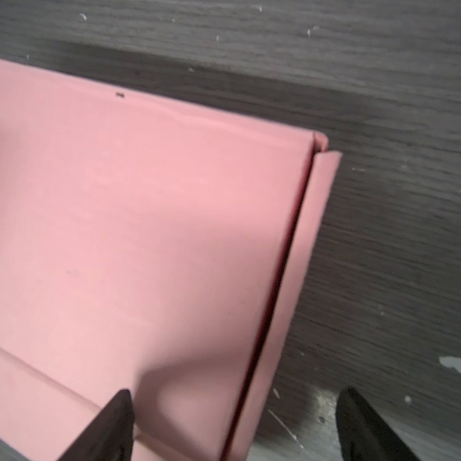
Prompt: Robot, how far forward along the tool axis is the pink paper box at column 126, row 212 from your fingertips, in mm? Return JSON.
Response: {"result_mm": 31}

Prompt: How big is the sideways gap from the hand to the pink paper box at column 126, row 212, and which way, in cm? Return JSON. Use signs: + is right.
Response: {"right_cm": -3.5}

